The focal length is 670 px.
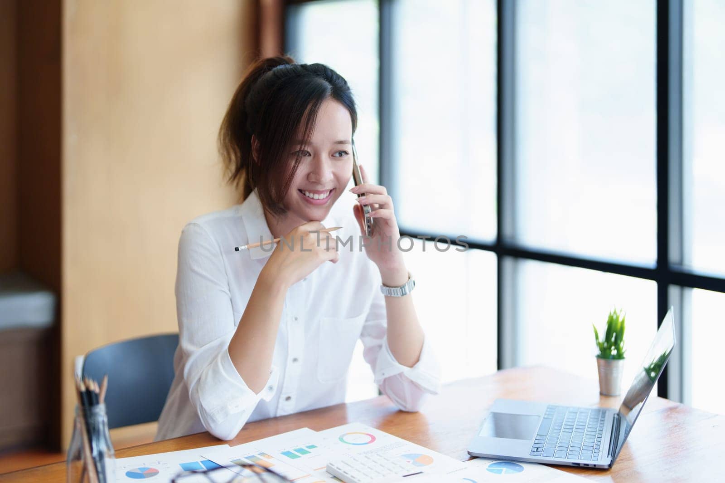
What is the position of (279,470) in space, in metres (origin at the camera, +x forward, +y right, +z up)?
(1.14, -0.14, -0.39)

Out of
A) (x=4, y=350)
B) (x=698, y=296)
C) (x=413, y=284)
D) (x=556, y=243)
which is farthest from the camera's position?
(x=4, y=350)

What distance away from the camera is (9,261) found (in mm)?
3459

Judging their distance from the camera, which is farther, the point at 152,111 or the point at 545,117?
the point at 152,111

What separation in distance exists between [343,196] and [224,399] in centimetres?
75

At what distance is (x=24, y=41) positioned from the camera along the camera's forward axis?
3.32 m

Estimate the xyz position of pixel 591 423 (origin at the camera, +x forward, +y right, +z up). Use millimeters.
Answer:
(1354, 464, -368)

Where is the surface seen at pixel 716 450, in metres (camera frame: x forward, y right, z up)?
(1.24, 0.66, -0.39)

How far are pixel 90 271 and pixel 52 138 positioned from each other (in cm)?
65

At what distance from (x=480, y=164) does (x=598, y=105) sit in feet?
1.97

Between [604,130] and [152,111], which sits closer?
[604,130]

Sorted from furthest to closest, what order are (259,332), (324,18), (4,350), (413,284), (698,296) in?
(324,18) > (4,350) > (698,296) > (413,284) > (259,332)

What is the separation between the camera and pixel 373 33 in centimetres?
335

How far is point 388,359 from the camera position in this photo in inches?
61.6

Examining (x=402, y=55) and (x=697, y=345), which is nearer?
(x=697, y=345)

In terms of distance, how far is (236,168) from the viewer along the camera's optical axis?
1.74m

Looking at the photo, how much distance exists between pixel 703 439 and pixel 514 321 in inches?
56.6

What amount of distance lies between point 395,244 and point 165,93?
223cm

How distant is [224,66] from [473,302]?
184cm

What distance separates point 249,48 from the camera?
370 centimetres

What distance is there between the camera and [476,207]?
284cm

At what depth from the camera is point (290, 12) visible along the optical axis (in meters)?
3.68

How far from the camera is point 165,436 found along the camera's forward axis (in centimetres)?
162
